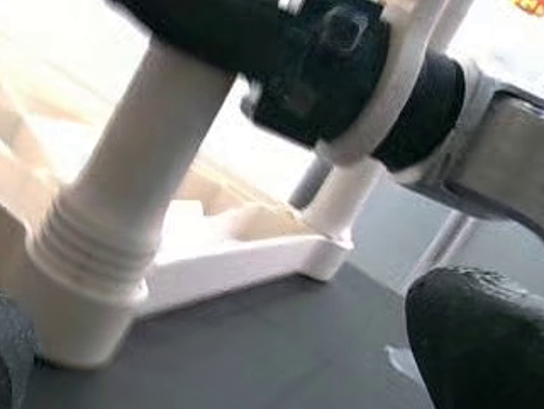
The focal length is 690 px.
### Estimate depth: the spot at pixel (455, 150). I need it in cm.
about 29.4 centimeters

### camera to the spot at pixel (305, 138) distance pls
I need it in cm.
about 27.7 centimeters

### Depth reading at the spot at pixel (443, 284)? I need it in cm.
about 9.8 centimeters

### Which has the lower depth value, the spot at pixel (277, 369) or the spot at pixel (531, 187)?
the spot at pixel (531, 187)

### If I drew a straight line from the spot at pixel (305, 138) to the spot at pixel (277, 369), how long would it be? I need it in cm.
about 17.8 centimeters

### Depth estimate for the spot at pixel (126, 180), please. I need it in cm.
about 26.6 centimeters

